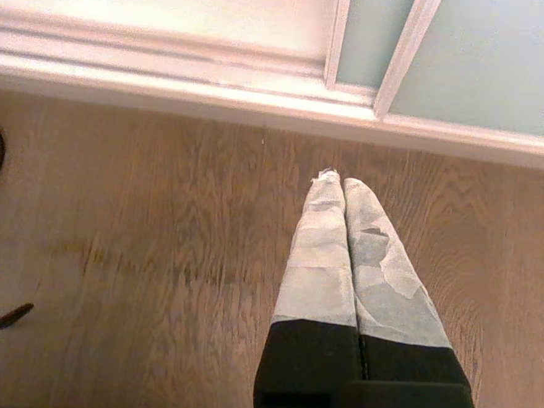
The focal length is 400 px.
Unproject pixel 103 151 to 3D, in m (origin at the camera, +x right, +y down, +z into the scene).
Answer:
(-0.280, -0.088, 0.689)

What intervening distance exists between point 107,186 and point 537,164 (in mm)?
729

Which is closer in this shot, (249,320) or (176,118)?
(249,320)

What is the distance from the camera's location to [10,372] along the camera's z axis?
1.999 ft

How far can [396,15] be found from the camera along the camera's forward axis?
45.6cm

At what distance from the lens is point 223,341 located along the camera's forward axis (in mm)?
608

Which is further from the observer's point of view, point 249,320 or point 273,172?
point 273,172

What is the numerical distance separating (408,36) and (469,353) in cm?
47.4

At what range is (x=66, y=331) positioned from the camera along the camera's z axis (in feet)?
2.034

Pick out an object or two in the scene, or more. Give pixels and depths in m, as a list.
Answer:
- door [524, 54]: 0.427 m

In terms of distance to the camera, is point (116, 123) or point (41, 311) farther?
point (116, 123)

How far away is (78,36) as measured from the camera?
2.183 feet

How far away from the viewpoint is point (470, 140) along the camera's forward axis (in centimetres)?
60.6

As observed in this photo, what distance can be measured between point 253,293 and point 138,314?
178 millimetres

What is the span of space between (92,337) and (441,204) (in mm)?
591

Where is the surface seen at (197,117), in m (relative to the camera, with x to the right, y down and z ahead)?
(-0.126, -0.149, 0.698)

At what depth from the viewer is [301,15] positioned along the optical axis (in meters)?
0.651

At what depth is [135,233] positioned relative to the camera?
653 millimetres
